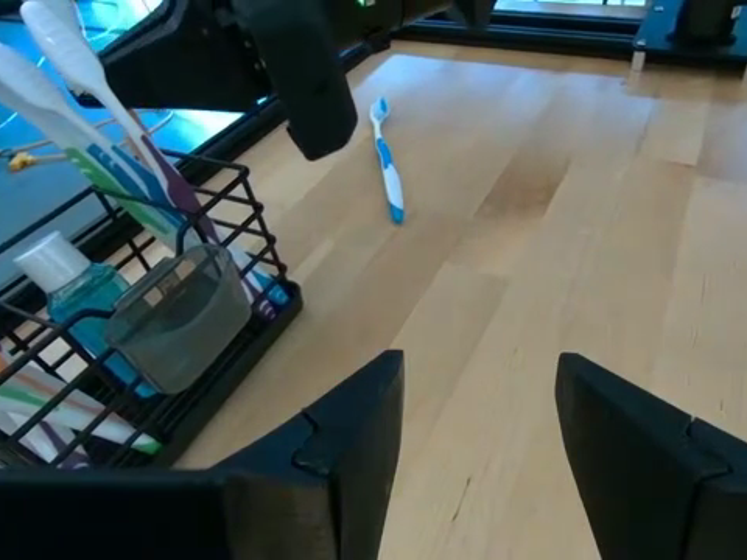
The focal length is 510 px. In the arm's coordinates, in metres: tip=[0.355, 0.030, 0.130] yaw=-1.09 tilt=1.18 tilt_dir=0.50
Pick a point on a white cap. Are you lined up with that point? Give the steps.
White cap: pixel (52, 263)
Going straight down, the gripper lands: below the image
Offset right in the image ≈ -0.187 m
Offset up in the image ≈ 0.108 m
Image right, in the arm's axes = (cos(yaw), sin(yaw)) = (cos(-1.09), sin(-1.09)) = (0.462, -0.887)
Image up, in the arm's axes = (-sin(yaw), cos(yaw)) = (0.887, 0.462)
Move = offset right × image right + offset up × image up = -0.187 × (0.462, -0.887) + 0.108 × (0.887, 0.462) = (0.009, 0.216) m
Target = tip + move = (0.355, 0.030) + (0.009, 0.216) = (0.364, 0.246) m
Length of the move = √(0.009² + 0.216²) = 0.216 m
Lined up (within 0.02 m)? 0.216 ≥ 0.02, so no
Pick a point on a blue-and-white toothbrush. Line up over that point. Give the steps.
Blue-and-white toothbrush: pixel (382, 109)
Going straight down, the gripper lands: below the image
Offset right in the image ≈ -0.064 m
Offset up in the image ≈ 0.405 m
Image right, in the arm's axes = (cos(yaw), sin(yaw)) = (cos(-1.09), sin(-1.09)) = (0.462, -0.887)
Image up, in the arm's axes = (-sin(yaw), cos(yaw)) = (0.887, 0.462)
Move = offset right × image right + offset up × image up = -0.064 × (0.462, -0.887) + 0.405 × (0.887, 0.462) = (0.330, 0.244) m
Target = tip + move = (0.355, 0.030) + (0.330, 0.244) = (0.685, 0.274) m
Length of the move = √(0.330² + 0.244²) = 0.410 m
Already lined up (within 0.02 m)? 0.410 ≥ 0.02, so no
